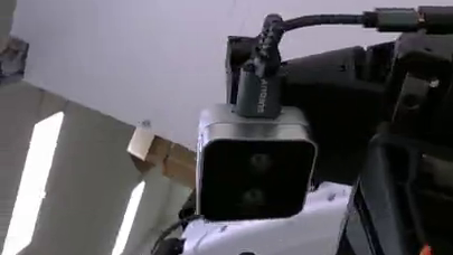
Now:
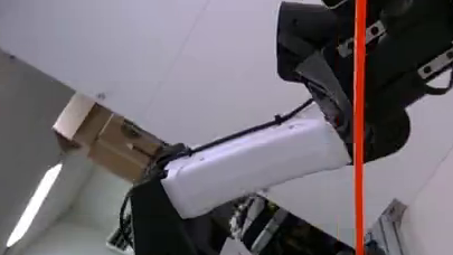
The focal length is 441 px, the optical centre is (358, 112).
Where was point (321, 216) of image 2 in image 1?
hidden
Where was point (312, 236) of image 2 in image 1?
hidden
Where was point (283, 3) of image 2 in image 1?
moved
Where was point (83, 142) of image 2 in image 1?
[156, 161]
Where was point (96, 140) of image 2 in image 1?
[167, 157]
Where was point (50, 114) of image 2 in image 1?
[126, 138]
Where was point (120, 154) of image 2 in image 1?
[191, 168]
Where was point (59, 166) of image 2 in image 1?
[142, 184]
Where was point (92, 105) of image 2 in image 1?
hidden
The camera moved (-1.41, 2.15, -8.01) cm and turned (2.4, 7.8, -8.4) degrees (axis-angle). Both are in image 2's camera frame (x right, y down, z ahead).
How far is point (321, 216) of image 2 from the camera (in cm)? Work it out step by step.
Match in image 1: hidden, so can't triangulate
Estimated depth: about 101.7 cm
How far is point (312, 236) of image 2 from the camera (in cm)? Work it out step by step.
Match in image 1: hidden, so can't triangulate
Estimated depth: about 215.1 cm
